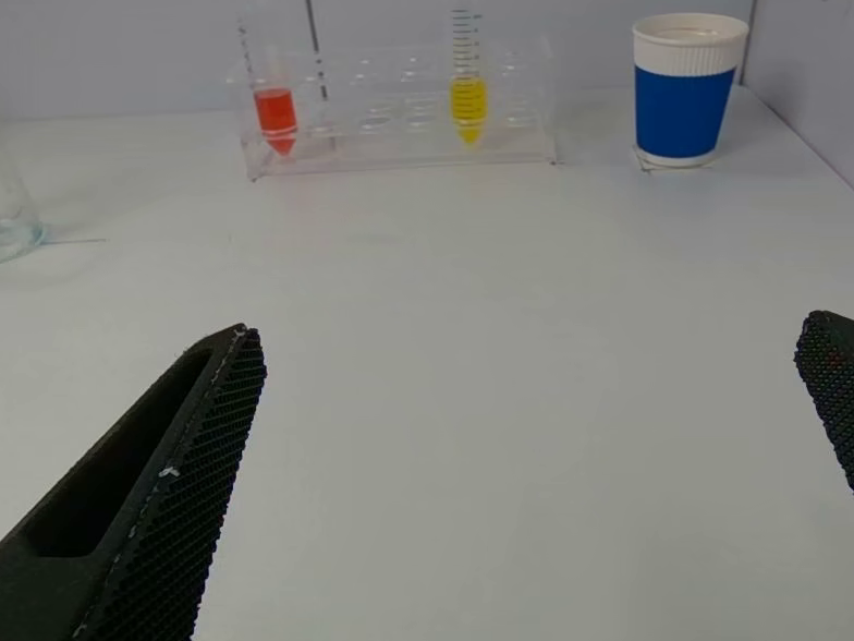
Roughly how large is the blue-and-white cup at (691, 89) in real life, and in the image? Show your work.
True size ≈ 11.0 cm
Edges: (691, 13), (691, 166)
Size in the image = 166 - 13 = 153 px
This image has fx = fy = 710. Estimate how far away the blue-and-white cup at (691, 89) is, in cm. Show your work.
Depth = focal length × true size / size in the image = 710 × 11.0 / 153 = 51.0 cm
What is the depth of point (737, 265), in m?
0.416
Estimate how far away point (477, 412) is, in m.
0.326
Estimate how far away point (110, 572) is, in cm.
7.4
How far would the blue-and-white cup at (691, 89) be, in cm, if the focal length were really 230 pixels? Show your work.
Depth = focal length × true size / size in the image = 230 × 11.0 / 153 = 16.5 cm
